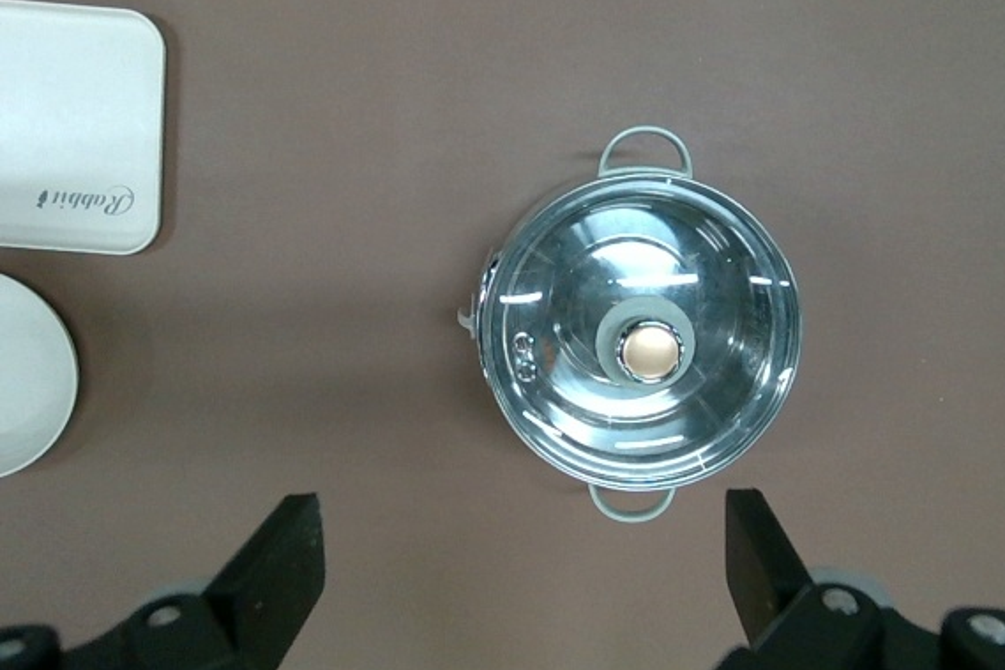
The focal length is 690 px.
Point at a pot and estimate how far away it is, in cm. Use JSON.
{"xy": [633, 320], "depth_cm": 47.3}
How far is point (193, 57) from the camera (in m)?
0.622
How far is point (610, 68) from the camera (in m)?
0.630
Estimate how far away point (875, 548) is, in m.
0.672
